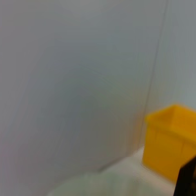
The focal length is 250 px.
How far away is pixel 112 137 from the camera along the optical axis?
0.537 meters

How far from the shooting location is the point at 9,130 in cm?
34.9

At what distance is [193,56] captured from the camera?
69.5cm

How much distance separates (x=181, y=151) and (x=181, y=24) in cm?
29.3

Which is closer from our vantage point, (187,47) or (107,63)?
(107,63)

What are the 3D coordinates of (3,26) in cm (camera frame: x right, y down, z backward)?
(-11.0, -8.3, -29.6)

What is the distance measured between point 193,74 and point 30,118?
1.771ft

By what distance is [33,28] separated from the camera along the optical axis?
1.061 ft

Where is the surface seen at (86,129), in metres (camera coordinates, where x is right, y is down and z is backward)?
(-0.021, 0.059, -0.465)

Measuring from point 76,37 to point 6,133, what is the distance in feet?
0.562

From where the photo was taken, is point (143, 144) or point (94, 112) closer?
point (94, 112)

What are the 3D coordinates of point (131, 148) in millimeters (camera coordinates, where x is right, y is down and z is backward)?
(82, 124, -610)

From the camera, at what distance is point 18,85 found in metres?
0.335

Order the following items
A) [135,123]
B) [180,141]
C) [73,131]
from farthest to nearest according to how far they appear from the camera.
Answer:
[135,123]
[180,141]
[73,131]

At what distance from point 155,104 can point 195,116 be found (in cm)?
9.7

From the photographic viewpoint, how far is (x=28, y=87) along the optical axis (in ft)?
1.139

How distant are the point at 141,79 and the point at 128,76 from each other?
0.168ft

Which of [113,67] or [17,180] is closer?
[17,180]

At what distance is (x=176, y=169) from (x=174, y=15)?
335 mm

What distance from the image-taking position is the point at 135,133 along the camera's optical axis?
0.602m

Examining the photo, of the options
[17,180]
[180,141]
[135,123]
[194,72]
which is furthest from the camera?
[194,72]

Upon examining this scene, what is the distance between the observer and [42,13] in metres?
0.325

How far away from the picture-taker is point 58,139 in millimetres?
423
